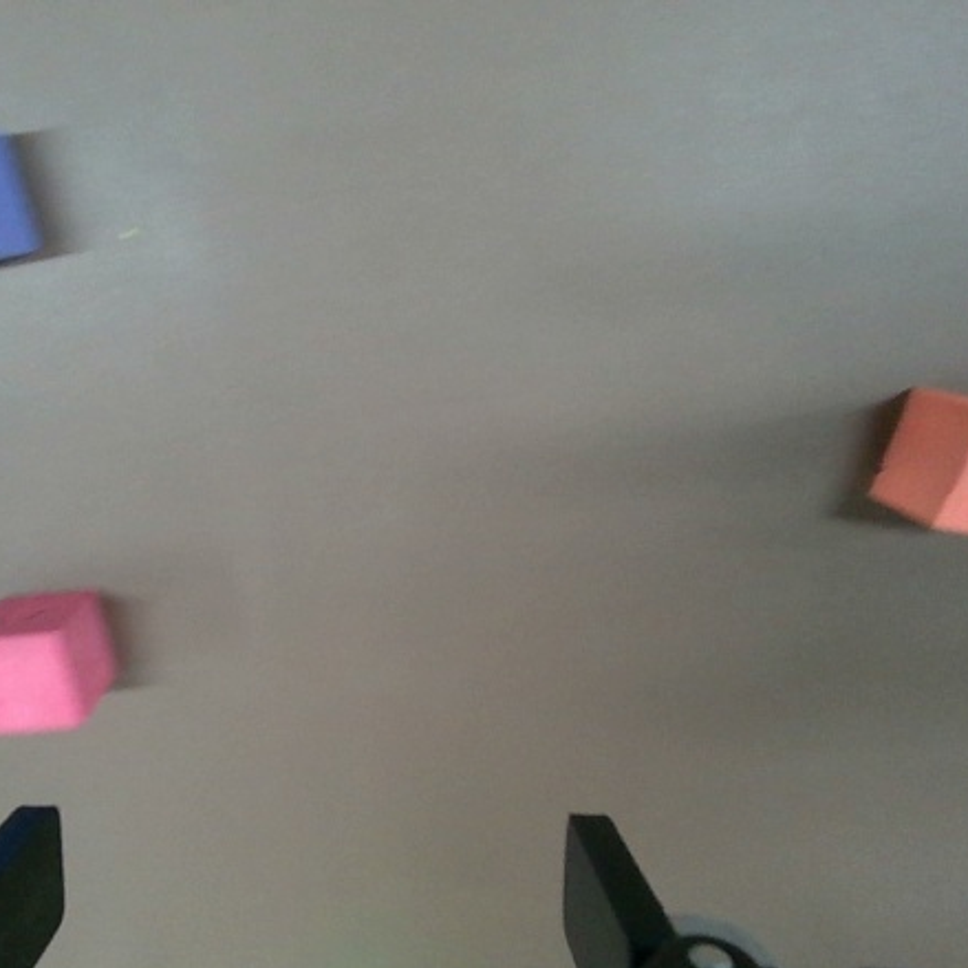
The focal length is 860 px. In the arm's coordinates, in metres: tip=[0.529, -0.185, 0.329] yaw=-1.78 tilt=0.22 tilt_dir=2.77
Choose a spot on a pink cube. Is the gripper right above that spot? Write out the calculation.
Pink cube: pixel (38, 662)
Going straight down, the gripper lands at: (370, 471)
Offset right in the image ≈ -0.182 m
Offset up in the image ≈ -0.092 m
Image right, in the arm's axes = (cos(yaw), sin(yaw)) = (cos(-1.78), sin(-1.78)) = (-0.208, -0.978)
Image up, in the arm's axes = (-sin(yaw), cos(yaw)) = (0.978, -0.208)
Move = offset right × image right + offset up × image up = -0.182 × (-0.208, -0.978) + (-0.092) × (0.978, -0.208) = (-0.052, 0.197) m
New position = tip + move = (0.529, -0.185) + (-0.052, 0.197) = (0.477, 0.012) m
Length of the move = √((-0.052)² + 0.197²) = 0.204 m
Lined up (within 0.02 m)? 0.204 ≥ 0.02, so no
